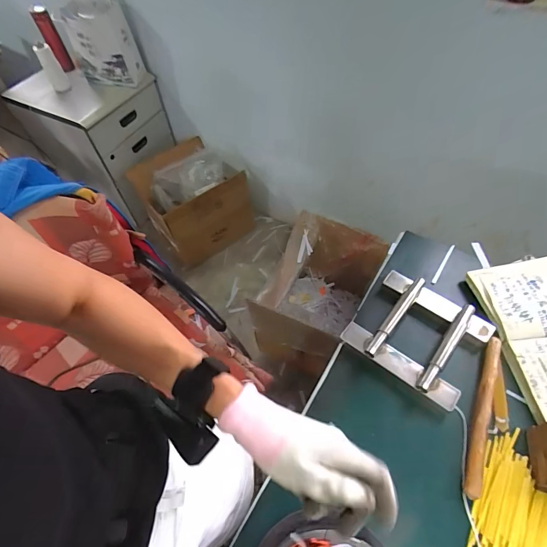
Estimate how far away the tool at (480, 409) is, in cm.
53.0
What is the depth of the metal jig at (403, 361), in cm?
59.8
